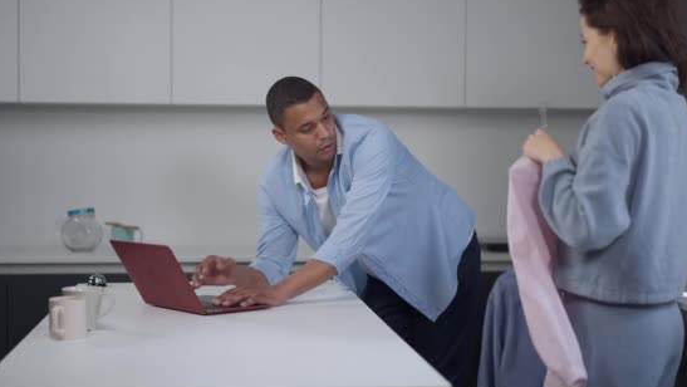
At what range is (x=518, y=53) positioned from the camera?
157 inches

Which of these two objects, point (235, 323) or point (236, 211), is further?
point (236, 211)

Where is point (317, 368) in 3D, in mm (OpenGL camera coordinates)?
(-46, -309, -1561)

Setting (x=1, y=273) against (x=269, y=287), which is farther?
(x=1, y=273)

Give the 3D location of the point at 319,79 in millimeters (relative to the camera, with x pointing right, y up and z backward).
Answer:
(-105, 501, -3900)

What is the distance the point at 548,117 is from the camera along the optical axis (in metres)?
4.42

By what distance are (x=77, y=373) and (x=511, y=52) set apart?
9.47 feet

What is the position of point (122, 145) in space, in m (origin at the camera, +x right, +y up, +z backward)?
(-1.05, 0.23, -4.20)

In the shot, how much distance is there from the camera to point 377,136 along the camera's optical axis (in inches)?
95.0

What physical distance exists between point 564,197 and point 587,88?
8.20ft

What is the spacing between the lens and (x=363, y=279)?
2665 mm

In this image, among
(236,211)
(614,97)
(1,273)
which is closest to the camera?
(614,97)

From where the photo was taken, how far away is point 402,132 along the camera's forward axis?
4315 mm

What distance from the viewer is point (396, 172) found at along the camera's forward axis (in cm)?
261

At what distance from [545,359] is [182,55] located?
2.51 metres

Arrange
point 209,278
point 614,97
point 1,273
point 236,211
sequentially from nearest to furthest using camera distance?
point 614,97
point 209,278
point 1,273
point 236,211

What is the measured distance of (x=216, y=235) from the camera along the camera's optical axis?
427 cm

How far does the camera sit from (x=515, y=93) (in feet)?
13.1

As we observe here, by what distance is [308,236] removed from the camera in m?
2.66

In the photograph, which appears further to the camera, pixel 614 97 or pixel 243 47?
pixel 243 47

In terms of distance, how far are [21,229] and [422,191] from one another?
232cm

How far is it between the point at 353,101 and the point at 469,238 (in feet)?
4.37

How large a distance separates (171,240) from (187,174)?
1.08ft
